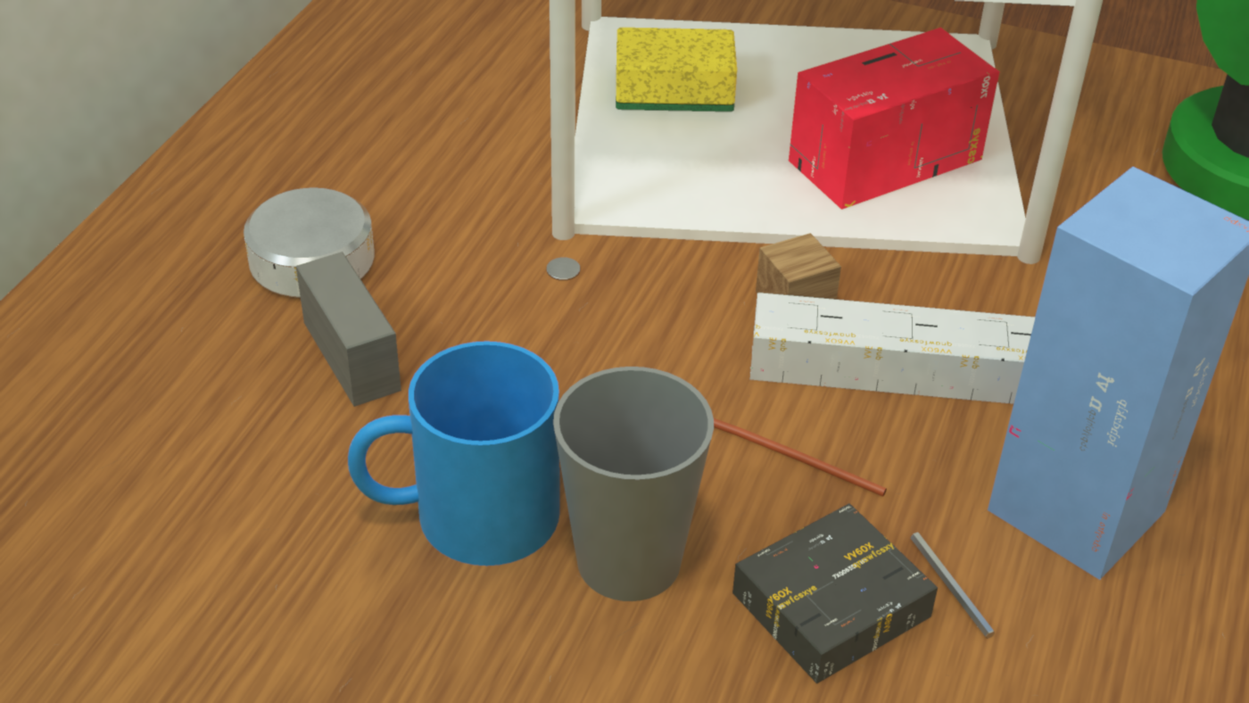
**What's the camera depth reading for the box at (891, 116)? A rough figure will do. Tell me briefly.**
The estimated depth of the box at (891, 116) from the camera is 115 cm.

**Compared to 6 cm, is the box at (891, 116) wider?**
Yes.

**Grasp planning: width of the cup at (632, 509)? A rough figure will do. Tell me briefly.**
Measured across, the cup at (632, 509) comes to 7 cm.

